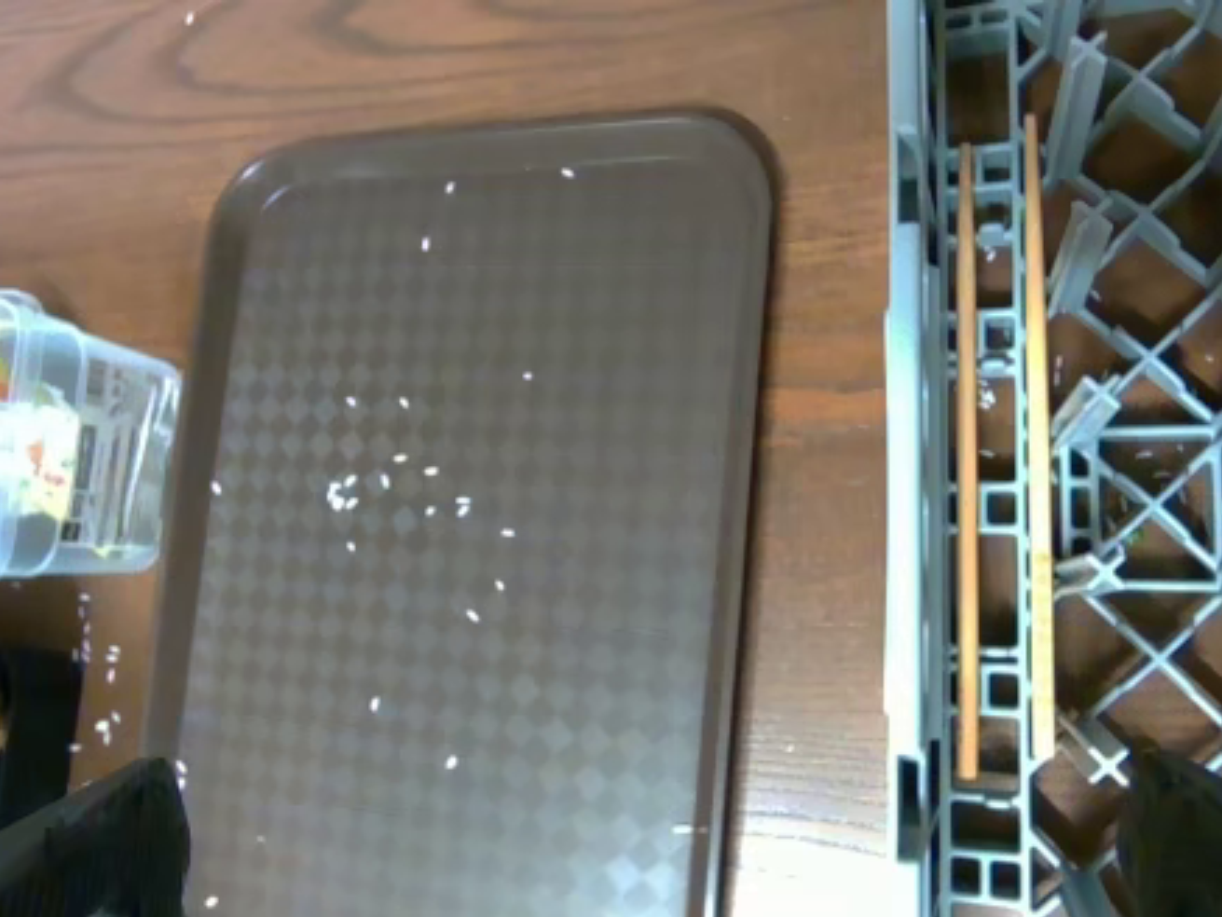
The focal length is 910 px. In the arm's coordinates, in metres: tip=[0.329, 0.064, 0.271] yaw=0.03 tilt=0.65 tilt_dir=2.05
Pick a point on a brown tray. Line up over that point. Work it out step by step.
Brown tray: pixel (454, 549)
Spot straight below the gripper: (884, 685)
Offset right in the picture ≈ -0.191 m
Offset up in the picture ≈ 0.058 m
Picture right, in the arm's axes = (cos(yaw), sin(yaw)) = (cos(0.03), sin(0.03)) = (1.000, 0.030)
Picture up, in the arm's axes = (-sin(yaw), cos(yaw)) = (-0.030, 1.000)
Move = offset right · picture right + offset up · picture up = -0.191 · (1.000, 0.030) + 0.058 · (-0.030, 1.000) = (-0.193, 0.052) m
New position = tip + move = (0.329, 0.064) + (-0.193, 0.052) = (0.136, 0.116) m
Length of the move = √((-0.193)² + 0.052²) = 0.200 m
Lined up before the move (within 0.02 m)? 0.200 ≥ 0.02, so no
